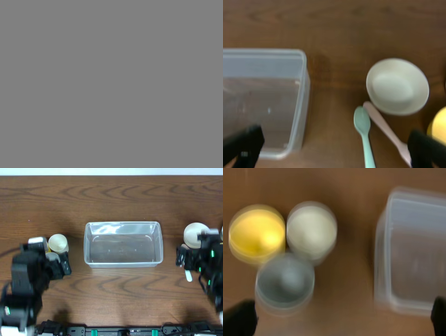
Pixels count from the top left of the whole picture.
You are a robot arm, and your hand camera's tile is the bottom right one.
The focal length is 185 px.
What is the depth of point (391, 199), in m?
0.311
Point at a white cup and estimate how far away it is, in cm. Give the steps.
Pixel: (312, 230)
Opposite edges: (289, 214), (334, 245)
Span in the image = sqrt((334 - 289)**2 + (245 - 214)**2) = 55 px
Real span ~ 8.5 cm
Distance = focal length * real span / span in the image = 185 * 8.5 / 55 = 28.6 cm
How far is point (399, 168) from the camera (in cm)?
45.0
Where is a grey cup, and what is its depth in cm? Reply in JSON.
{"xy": [285, 283], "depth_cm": 32.6}
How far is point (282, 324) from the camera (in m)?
0.304
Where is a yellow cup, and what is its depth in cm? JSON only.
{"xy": [257, 234], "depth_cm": 32.4}
